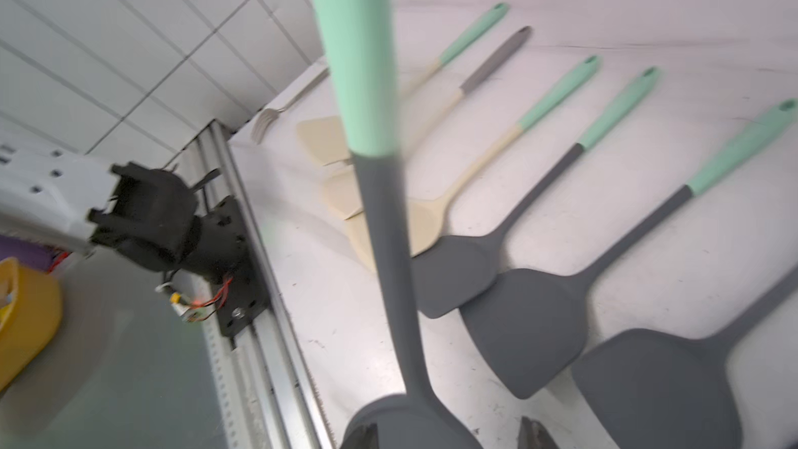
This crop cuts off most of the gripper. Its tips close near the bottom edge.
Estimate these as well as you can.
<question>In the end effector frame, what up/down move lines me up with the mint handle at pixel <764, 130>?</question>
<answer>Jog 0.04 m up.</answer>
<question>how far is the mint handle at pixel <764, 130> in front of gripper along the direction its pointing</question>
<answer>0.23 m more.</answer>
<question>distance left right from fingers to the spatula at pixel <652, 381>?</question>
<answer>0.14 m right or so.</answer>
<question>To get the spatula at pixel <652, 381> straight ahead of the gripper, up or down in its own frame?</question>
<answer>Move down.</answer>
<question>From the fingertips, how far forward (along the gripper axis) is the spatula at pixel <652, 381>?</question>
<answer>Roughly 0.11 m ahead of the tips.</answer>
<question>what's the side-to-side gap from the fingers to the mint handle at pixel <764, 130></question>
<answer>About 0.26 m right, I think.</answer>
